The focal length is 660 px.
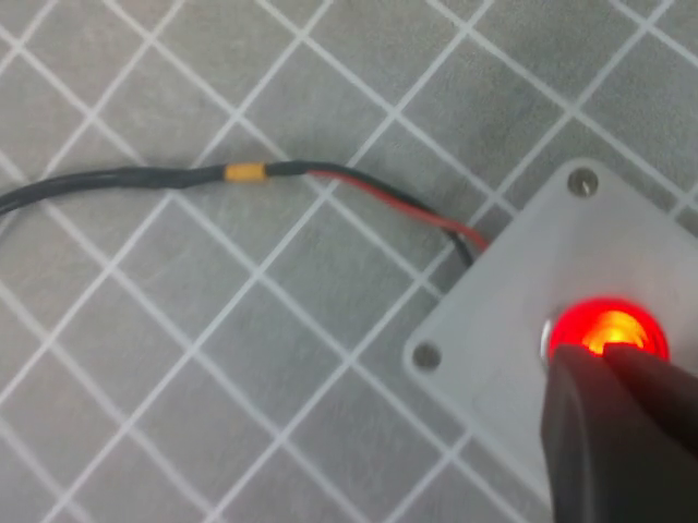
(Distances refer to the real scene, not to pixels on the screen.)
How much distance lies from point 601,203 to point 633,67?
8.3 centimetres

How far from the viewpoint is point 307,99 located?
9.60 inches

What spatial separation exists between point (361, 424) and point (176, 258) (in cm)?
9.1

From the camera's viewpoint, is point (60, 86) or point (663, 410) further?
point (60, 86)

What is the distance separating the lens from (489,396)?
0.168m

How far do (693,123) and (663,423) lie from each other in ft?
0.578

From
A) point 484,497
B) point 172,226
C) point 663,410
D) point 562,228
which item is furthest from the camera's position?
point 172,226

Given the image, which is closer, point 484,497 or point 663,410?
point 663,410

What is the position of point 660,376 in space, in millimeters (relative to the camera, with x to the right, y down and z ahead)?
(45, 15, 93)

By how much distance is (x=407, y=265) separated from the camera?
228 mm

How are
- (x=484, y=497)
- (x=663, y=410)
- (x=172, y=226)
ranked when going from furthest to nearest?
1. (x=172, y=226)
2. (x=484, y=497)
3. (x=663, y=410)

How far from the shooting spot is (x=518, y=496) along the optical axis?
0.215m

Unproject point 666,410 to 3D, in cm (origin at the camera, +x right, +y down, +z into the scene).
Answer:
(3.8, 1.7, 7.7)

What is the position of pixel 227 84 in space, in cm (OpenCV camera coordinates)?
(-4.2, -7.0, 24.9)

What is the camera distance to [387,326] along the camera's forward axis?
0.749ft

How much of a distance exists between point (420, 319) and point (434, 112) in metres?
0.073

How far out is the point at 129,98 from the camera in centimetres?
25.5

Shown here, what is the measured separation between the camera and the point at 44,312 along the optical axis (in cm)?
25.5

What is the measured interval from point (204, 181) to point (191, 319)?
0.051 metres

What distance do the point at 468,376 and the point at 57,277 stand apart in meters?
0.168

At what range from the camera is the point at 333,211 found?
0.237 meters

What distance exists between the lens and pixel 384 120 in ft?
0.771

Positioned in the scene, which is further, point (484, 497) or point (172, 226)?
point (172, 226)
